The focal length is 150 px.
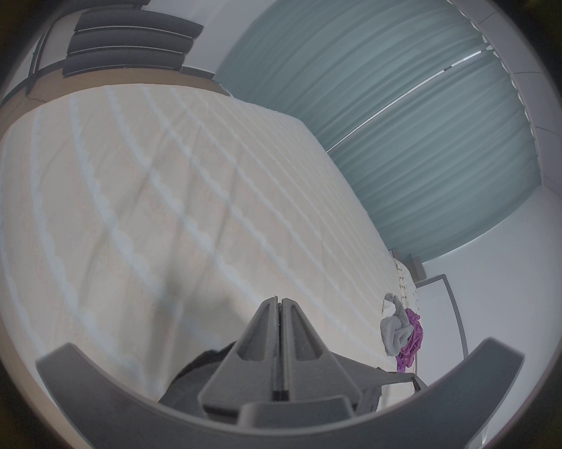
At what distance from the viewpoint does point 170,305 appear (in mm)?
121

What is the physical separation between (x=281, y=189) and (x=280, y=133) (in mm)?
358

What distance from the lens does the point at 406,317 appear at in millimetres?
457

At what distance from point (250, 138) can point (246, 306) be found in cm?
38.8

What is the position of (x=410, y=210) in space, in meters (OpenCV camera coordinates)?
(1.294, -0.150, 1.218)

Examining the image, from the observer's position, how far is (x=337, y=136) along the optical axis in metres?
1.202

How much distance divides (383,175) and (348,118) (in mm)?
605

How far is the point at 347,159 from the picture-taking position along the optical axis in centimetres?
127.0

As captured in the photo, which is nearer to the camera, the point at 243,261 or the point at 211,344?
the point at 211,344

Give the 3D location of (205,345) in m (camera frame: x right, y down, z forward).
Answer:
(-0.079, 0.128, 0.124)

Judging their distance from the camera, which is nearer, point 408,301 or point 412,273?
point 408,301

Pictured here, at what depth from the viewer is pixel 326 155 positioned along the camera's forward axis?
0.992m

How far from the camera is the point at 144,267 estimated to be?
0.118 meters

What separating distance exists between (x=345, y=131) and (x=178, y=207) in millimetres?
1457

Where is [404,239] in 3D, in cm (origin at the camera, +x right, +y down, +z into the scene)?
(138.3, 16.4, 139.3)

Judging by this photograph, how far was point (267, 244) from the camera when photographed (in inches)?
9.88

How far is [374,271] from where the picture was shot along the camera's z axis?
61.8cm

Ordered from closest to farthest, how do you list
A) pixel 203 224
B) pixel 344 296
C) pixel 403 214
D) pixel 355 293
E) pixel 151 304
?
pixel 151 304 < pixel 203 224 < pixel 344 296 < pixel 355 293 < pixel 403 214

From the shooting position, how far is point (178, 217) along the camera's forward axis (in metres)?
0.165

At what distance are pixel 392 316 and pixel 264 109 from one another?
106.7 cm

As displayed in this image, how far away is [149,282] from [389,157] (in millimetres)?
1611

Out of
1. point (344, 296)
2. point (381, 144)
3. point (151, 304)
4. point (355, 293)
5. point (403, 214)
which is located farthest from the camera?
point (403, 214)

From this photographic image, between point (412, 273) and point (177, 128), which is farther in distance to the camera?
point (412, 273)
